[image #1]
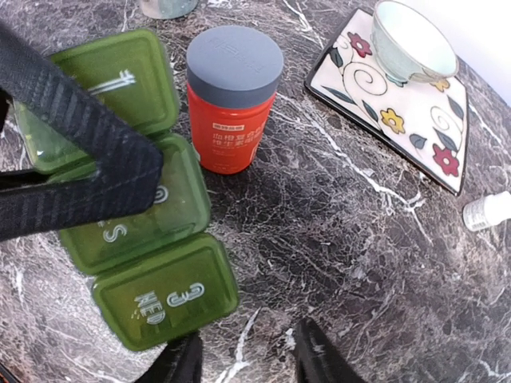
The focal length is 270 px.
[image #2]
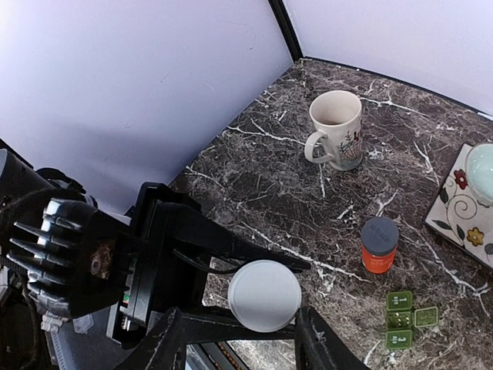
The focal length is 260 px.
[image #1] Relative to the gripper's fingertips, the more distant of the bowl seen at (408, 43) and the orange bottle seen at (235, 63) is the bowl.
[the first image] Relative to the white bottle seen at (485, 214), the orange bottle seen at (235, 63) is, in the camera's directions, 260 millimeters left, 89 millimeters up and 89 millimeters back.
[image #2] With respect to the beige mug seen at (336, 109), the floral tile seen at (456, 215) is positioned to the right in the frame.
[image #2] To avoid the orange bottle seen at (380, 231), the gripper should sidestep left.
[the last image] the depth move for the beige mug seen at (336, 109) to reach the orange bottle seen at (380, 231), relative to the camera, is closer
